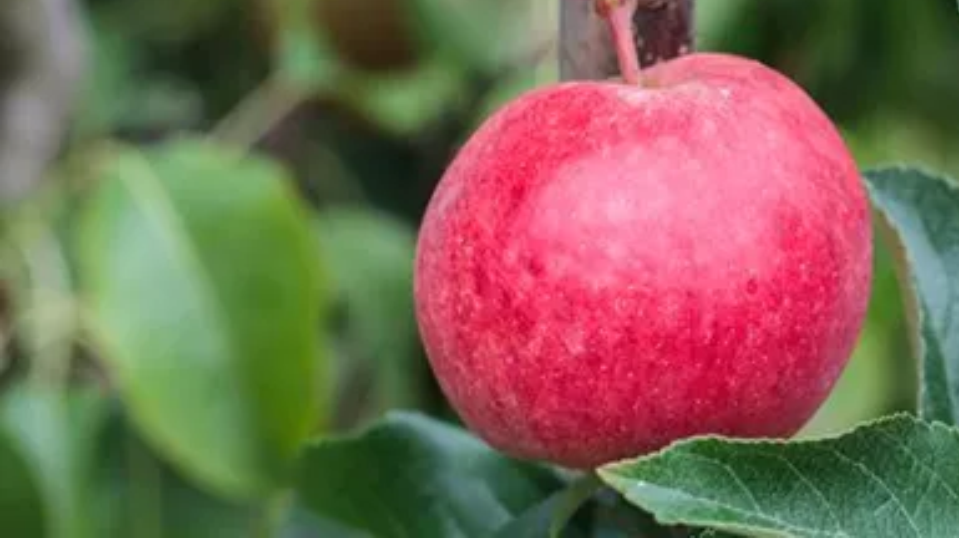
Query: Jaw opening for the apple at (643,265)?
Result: Looks like 7.4 centimetres.
